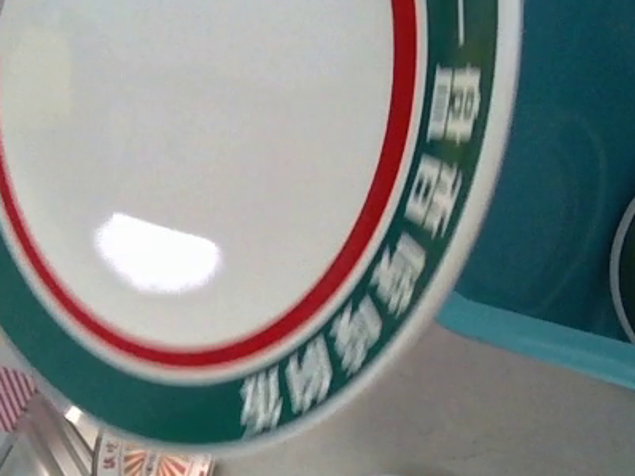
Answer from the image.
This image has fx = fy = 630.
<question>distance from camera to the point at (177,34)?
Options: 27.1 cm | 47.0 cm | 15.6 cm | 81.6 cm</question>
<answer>15.6 cm</answer>
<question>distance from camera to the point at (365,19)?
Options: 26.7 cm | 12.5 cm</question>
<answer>12.5 cm</answer>
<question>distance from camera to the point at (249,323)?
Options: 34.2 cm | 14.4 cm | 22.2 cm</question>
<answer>14.4 cm</answer>
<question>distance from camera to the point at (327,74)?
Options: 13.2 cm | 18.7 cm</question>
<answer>13.2 cm</answer>
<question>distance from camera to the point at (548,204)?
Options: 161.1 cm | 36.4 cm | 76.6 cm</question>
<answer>36.4 cm</answer>
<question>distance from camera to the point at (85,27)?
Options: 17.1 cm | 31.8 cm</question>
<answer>17.1 cm</answer>
